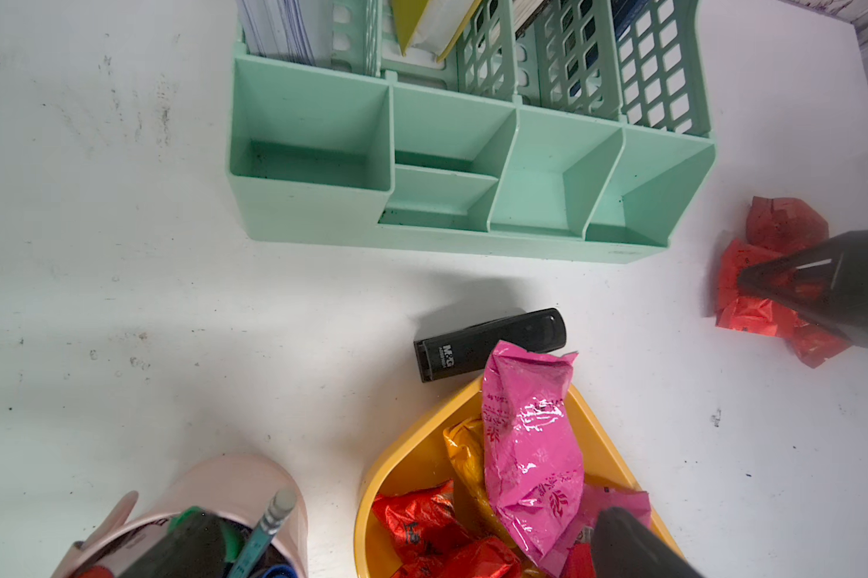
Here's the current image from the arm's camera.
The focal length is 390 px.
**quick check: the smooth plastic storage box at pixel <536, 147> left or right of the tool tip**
Right

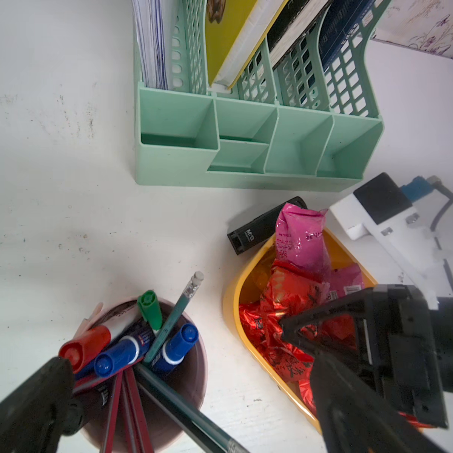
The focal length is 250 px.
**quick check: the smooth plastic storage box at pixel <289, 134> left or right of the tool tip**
Right

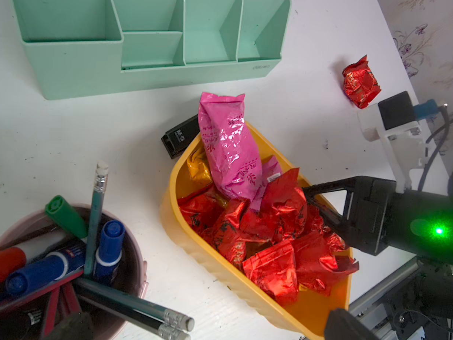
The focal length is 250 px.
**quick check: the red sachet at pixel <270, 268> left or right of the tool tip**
Right

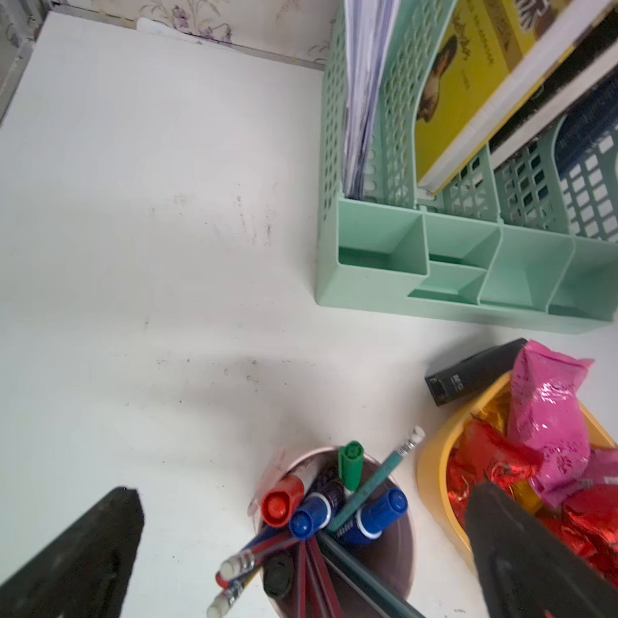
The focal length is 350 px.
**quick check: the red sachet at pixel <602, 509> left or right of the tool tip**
Right

